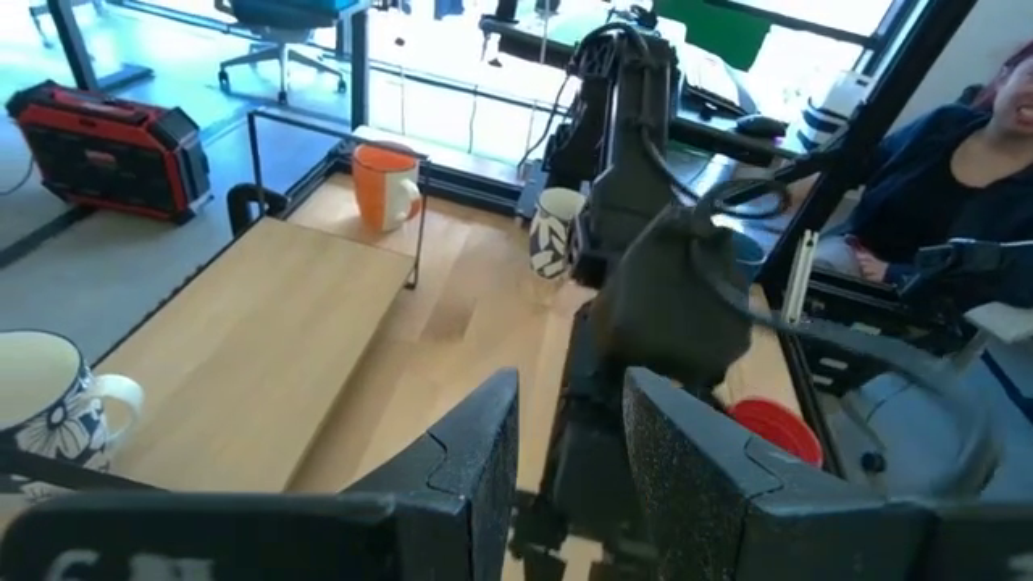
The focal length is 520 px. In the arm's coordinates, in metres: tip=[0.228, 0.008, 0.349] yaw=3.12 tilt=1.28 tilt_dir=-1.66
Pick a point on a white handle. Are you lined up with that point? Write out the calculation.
White handle: pixel (117, 388)
Where the gripper would land, going straight down: below the image
Offset right in the image ≈ -0.223 m
Offset up in the image ≈ 0.145 m
Image right, in the arm's axes = (cos(yaw), sin(yaw)) = (cos(3.12), sin(3.12)) = (-1.000, 0.022)
Image up, in the arm's axes = (-sin(yaw), cos(yaw)) = (-0.022, -1.000)
Move = offset right · image right + offset up · image up = -0.223 · (-1.000, 0.022) + 0.145 · (-0.022, -1.000) = (0.220, -0.150) m
Target = tip + move = (0.228, 0.008) + (0.220, -0.150) = (0.448, -0.142) m
Distance to move = √(0.220² + (-0.150)²) = 0.266 m
Lined up (within 0.02 m)? 0.266 ≥ 0.02, so no
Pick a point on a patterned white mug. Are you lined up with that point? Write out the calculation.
Patterned white mug: pixel (52, 392)
Where the gripper would land, going straight down: below the image
Offset right in the image ≈ -0.248 m
Offset up in the image ≈ 0.130 m
Image right, in the arm's axes = (cos(yaw), sin(yaw)) = (cos(3.12), sin(3.12)) = (-1.000, 0.022)
Image up, in the arm's axes = (-sin(yaw), cos(yaw)) = (-0.022, -1.000)
Move = offset right · image right + offset up · image up = -0.248 · (-1.000, 0.022) + 0.130 · (-0.022, -1.000) = (0.245, -0.135) m
Target = tip + move = (0.228, 0.008) + (0.245, -0.135) = (0.473, -0.127) m
Distance to move = √(0.245² + (-0.135)²) = 0.280 m
Lined up (within 0.02 m)? 0.280 ≥ 0.02, so no
